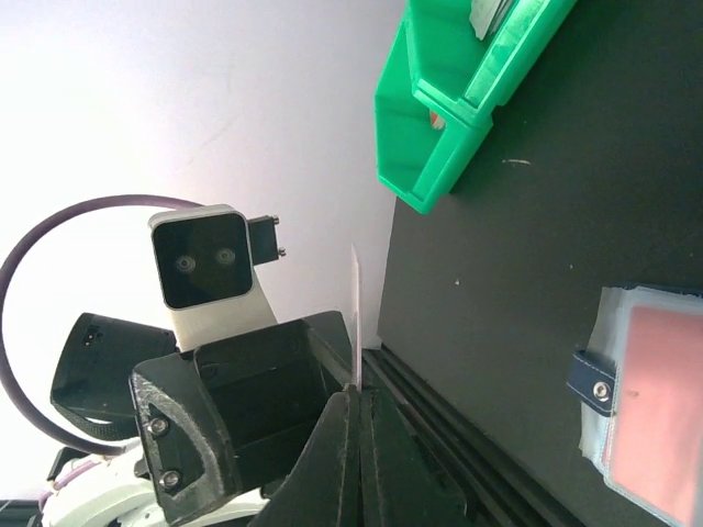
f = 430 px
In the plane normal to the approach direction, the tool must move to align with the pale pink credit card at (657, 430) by 13.2 cm to the right and 7.5 cm down.
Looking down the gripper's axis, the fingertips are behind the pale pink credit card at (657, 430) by 6.6 cm.
